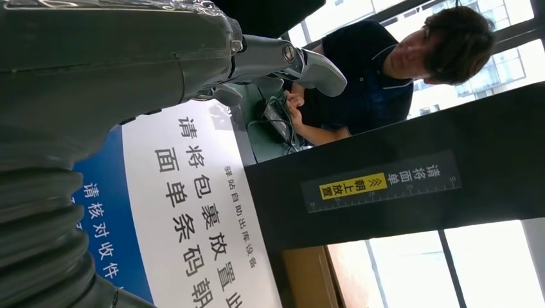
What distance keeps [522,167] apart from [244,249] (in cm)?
35.1

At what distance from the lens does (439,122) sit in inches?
12.96

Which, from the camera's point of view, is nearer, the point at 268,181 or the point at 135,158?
the point at 135,158

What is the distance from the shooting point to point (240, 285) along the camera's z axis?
368 millimetres

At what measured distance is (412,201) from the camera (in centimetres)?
35.1

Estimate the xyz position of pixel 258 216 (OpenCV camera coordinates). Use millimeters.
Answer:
(-23, 105, 452)

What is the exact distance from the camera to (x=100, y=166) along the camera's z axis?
24.3 cm

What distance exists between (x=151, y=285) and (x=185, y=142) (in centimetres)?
16.8

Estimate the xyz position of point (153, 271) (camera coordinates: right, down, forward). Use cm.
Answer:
(-11.2, 11.2, 25.9)

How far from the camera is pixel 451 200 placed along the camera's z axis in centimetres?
33.2

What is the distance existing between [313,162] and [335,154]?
0.033m

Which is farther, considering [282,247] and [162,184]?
[282,247]

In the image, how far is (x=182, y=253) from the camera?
0.973ft

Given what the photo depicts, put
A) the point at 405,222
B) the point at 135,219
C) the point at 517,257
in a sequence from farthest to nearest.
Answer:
1. the point at 517,257
2. the point at 405,222
3. the point at 135,219

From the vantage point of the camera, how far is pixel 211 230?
0.348m

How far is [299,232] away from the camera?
0.423 meters

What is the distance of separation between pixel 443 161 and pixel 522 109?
9.3 cm

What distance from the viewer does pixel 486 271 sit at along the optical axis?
2.422 meters

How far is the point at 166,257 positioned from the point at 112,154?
0.373ft

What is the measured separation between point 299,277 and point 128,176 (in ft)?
1.121

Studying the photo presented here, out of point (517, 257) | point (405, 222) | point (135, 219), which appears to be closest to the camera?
point (135, 219)

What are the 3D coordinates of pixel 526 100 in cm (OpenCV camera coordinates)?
(26.9, -5.5, 29.1)
